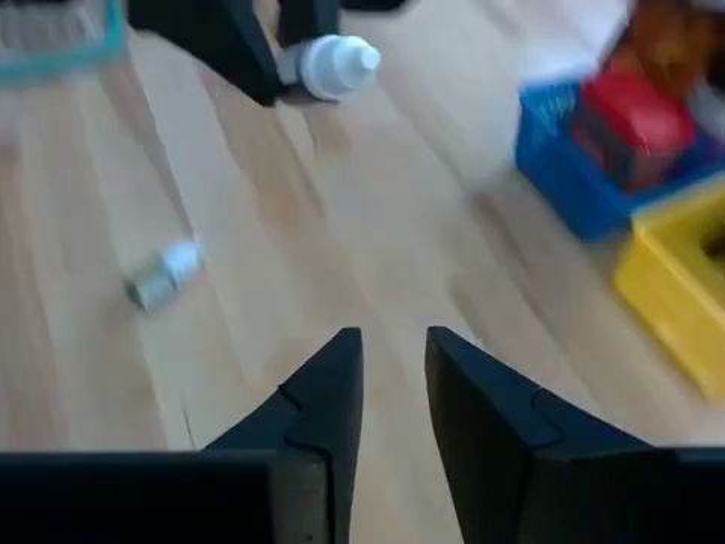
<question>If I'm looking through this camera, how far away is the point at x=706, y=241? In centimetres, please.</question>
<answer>34.3 centimetres.</answer>
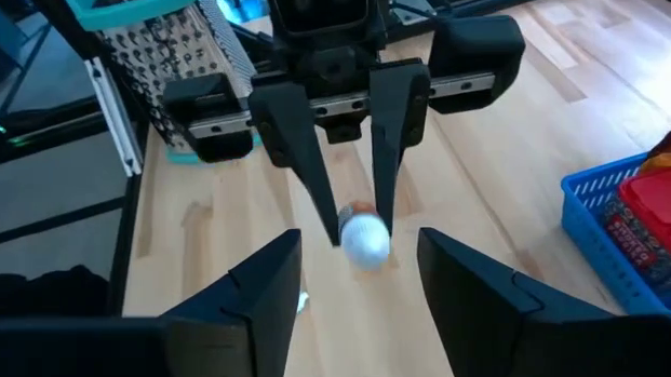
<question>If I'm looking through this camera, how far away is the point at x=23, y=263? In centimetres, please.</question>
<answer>132.9 centimetres.</answer>
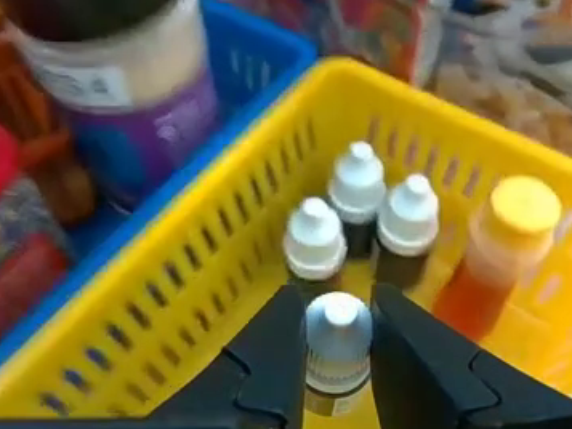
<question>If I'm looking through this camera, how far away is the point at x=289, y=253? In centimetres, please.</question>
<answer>14.9 centimetres.</answer>
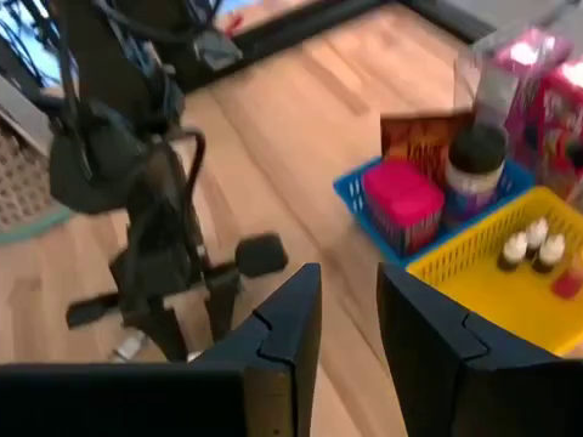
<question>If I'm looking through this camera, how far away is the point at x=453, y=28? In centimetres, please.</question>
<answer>56.7 centimetres.</answer>
